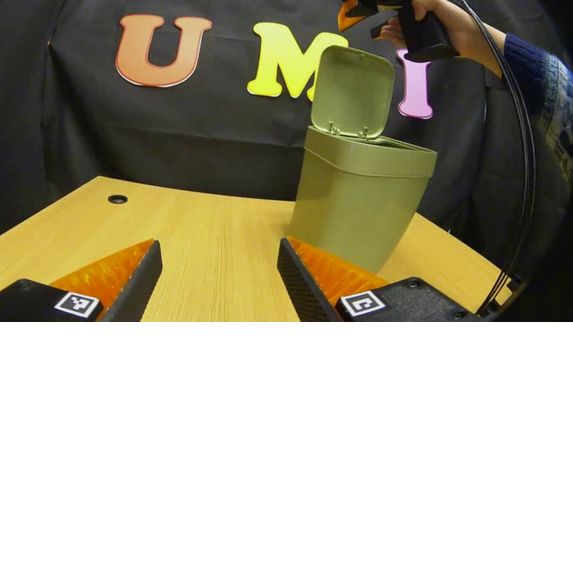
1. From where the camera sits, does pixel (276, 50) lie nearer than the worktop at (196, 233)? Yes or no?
no
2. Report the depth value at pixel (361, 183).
0.328 m
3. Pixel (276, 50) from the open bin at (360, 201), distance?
0.638 m
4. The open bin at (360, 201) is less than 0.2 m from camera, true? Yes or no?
no
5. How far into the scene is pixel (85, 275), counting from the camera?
0.074 m
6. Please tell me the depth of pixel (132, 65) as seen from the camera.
0.592 m
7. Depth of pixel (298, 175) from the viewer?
0.827 m
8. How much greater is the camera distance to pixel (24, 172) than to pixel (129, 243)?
0.086 m
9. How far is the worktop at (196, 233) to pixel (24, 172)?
0.649 m
